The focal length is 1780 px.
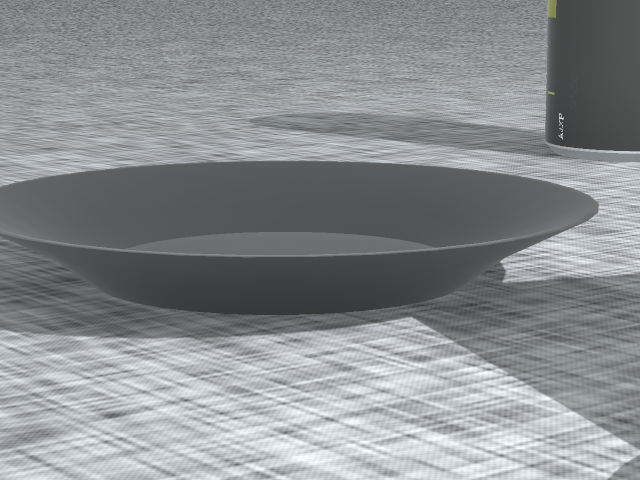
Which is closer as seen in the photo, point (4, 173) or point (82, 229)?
point (82, 229)

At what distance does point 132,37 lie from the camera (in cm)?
163.8

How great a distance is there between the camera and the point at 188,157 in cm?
76.7

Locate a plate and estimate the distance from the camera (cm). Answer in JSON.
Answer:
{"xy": [284, 226], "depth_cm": 55.5}

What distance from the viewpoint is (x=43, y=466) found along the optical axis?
324 mm

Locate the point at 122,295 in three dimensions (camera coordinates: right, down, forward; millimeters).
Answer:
(-52, 14, 466)

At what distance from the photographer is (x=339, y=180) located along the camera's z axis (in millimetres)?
574

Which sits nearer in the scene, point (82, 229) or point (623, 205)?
point (82, 229)

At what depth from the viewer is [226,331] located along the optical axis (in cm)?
43.3

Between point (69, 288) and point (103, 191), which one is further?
point (103, 191)

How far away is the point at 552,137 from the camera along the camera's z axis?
77.1 centimetres

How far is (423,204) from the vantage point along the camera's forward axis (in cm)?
55.3

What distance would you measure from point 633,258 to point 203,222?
0.13 meters

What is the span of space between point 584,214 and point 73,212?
155 mm

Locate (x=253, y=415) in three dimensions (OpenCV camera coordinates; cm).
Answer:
(-1.3, 3.5, 35.8)

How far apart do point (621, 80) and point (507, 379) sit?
0.38m

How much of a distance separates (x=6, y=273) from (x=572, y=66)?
325 mm

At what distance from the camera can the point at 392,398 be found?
0.37m
